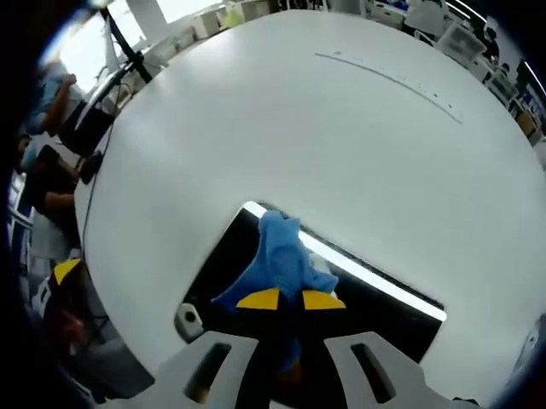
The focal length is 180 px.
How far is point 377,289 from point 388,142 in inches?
5.96

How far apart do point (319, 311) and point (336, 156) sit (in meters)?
0.140

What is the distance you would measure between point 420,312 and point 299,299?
0.395 ft

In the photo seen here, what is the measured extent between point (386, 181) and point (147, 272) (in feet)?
0.898

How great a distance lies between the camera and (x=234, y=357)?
0.045 metres

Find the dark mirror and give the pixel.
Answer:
(375, 302)

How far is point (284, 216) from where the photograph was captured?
0.506ft

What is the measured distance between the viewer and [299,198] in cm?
15.8

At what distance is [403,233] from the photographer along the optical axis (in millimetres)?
136

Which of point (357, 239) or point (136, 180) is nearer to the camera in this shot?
point (357, 239)

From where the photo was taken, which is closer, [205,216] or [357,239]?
[357,239]

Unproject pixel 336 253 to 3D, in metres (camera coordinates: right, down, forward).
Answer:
(0.042, 0.036, 0.135)

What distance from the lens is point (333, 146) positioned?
0.171 meters

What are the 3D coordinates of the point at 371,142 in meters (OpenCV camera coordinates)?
(0.095, -0.071, 0.168)

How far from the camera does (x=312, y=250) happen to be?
0.139 meters

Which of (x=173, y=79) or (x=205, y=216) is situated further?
(x=173, y=79)

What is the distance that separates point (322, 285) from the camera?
4.32 inches

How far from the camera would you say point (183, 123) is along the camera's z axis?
0.216 m

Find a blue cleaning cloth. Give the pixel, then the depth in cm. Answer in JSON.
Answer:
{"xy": [277, 260], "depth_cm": 10.7}
